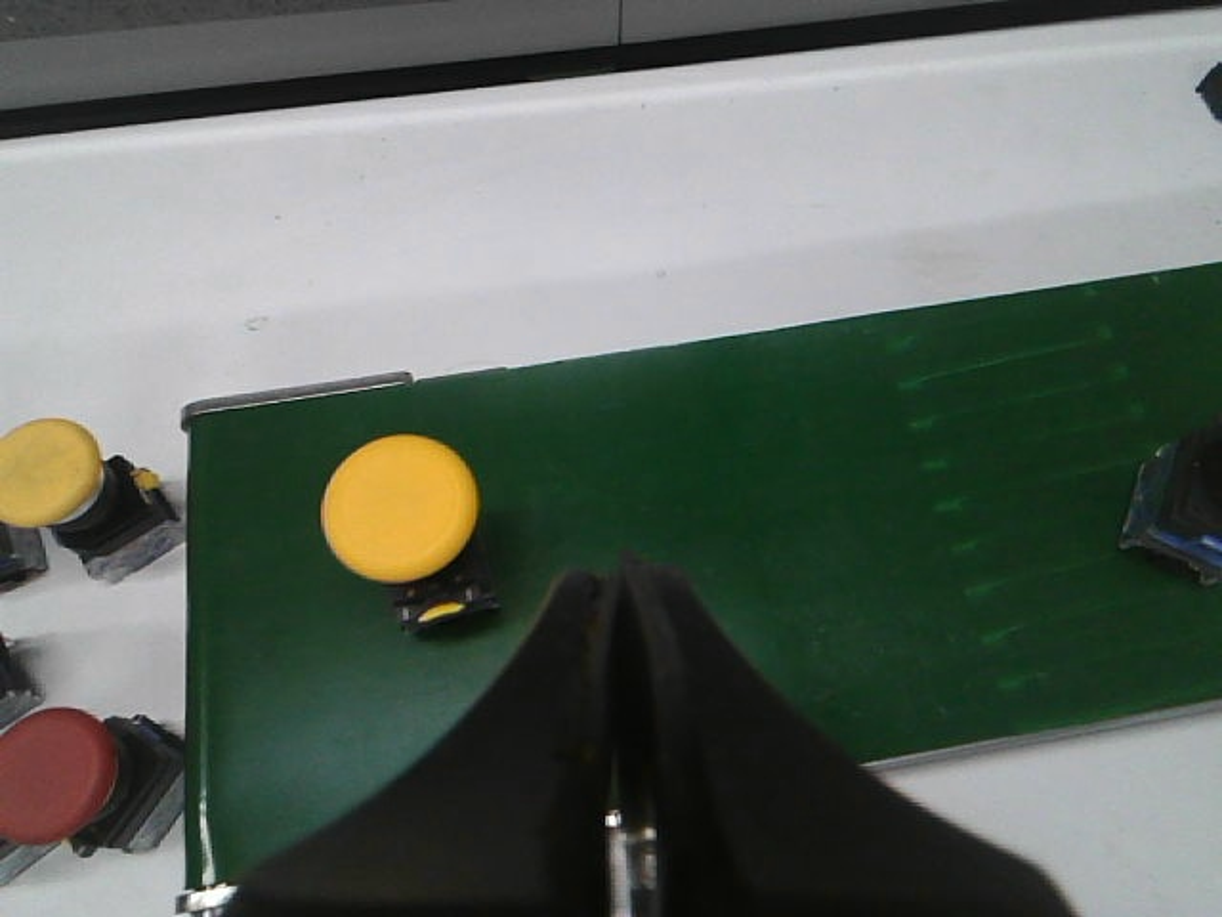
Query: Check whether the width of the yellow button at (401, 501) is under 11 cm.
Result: Yes
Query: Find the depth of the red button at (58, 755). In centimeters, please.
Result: 27.6 cm
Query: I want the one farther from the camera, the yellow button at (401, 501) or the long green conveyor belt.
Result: The long green conveyor belt
